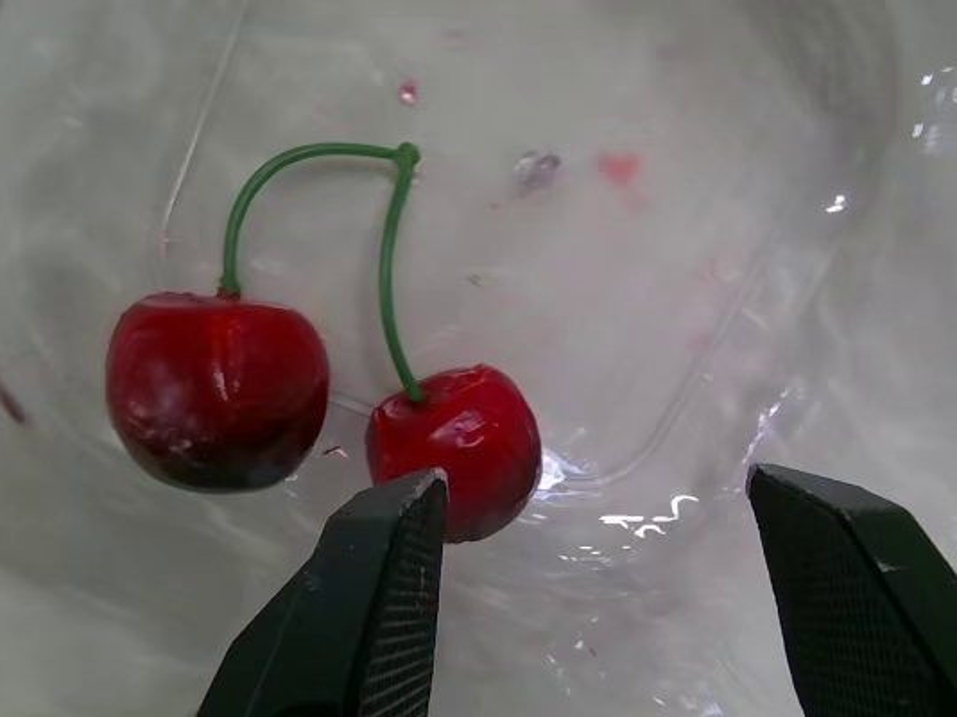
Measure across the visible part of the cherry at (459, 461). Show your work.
Real size ≈ 2.9 cm
Endpoints: (421, 383), (494, 530)
Apparent size = sqrt((494 - 421)^2 + (530 - 383)^2) = 164 px
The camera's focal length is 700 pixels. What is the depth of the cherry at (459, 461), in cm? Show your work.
Depth = focal length * real size / apparent size = 700 * 2.9 / 164 = 12.4 cm
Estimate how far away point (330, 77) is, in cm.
10.5
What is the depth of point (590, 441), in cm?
13.7
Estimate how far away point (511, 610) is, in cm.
14.2
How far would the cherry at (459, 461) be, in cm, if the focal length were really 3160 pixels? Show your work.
Depth = focal length * real size / apparent size = 3160 * 2.9 / 164 = 55.9 cm
